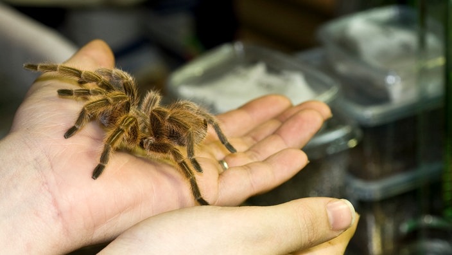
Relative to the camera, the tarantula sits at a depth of 23 in.
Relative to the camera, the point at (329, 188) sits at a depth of 25 in.
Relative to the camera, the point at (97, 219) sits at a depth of 21 in.
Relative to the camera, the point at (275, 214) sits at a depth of 20 in.
